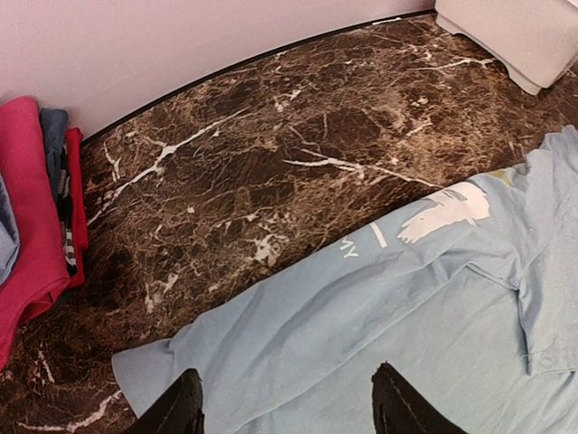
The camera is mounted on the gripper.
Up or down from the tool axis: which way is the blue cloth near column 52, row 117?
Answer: Up.
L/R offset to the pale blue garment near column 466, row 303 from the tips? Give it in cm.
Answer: Right by 16.0 centimetres.
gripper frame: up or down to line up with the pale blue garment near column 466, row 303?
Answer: Down.
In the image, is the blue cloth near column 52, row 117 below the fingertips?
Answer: No.
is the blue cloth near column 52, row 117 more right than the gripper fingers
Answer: No.
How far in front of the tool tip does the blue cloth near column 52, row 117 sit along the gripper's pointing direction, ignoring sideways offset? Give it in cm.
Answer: ~24.0 centimetres.
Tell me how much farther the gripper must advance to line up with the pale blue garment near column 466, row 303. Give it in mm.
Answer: ~120 millimetres.
